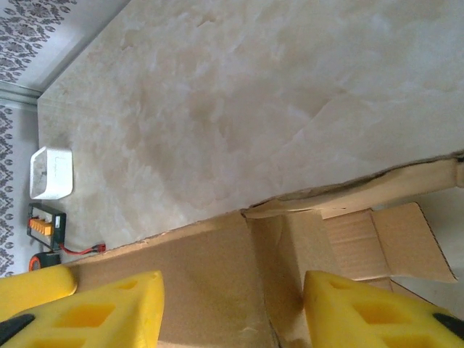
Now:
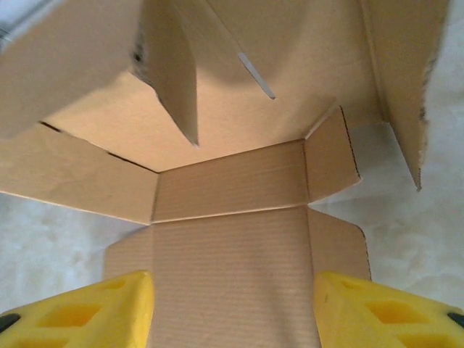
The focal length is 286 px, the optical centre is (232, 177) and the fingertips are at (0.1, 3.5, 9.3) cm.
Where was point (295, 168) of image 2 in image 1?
[371, 240]
